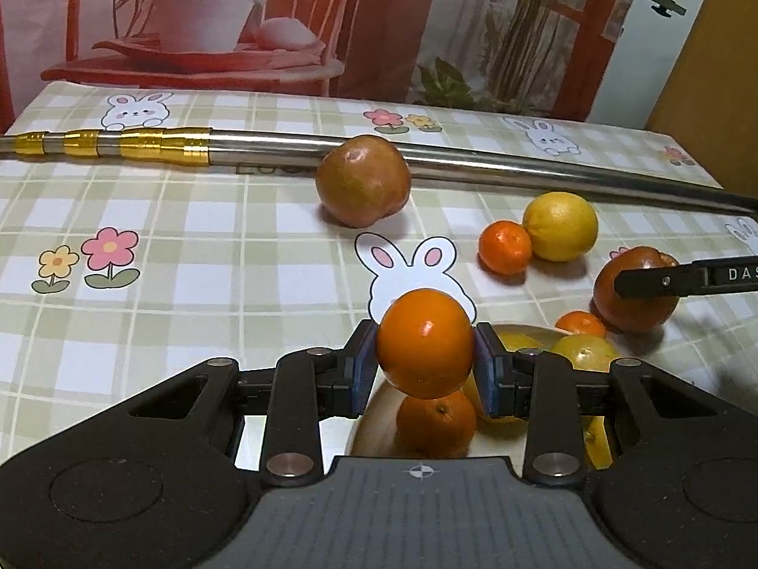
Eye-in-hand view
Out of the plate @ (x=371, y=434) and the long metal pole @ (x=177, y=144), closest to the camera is the plate.
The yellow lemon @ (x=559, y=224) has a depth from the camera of 320 mm.
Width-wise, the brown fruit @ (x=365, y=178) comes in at 63 mm.
